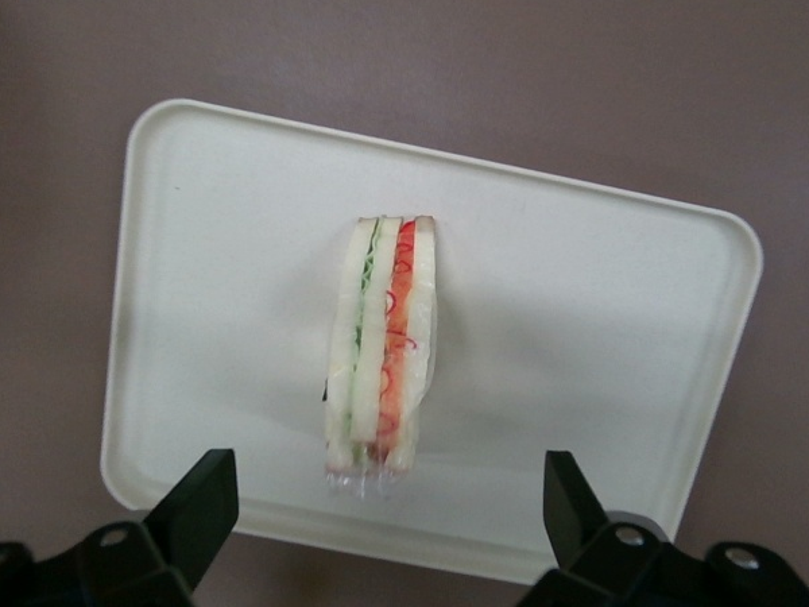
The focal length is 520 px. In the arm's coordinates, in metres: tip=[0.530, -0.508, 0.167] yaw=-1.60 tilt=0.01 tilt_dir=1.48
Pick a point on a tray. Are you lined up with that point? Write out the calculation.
Tray: pixel (596, 302)
Where the gripper would land: (409, 368)
Offset right in the picture ≈ 0.111 m
Offset up in the picture ≈ 0.017 m
Picture right, in the arm's axes = (cos(yaw), sin(yaw)) = (cos(-1.60), sin(-1.60)) = (-0.029, -1.000)
Picture up, in the arm's axes = (-sin(yaw), cos(yaw)) = (1.000, -0.029)
Move = offset right × picture right + offset up × picture up = 0.111 × (-0.029, -1.000) + 0.017 × (1.000, -0.029) = (0.014, -0.111) m
Target = tip + move = (0.530, -0.508) + (0.014, -0.111) = (0.544, -0.619) m
Length of the move = √(0.014² + (-0.111)²) = 0.112 m
Lined up (within 0.02 m)? 0.112 ≥ 0.02, so no
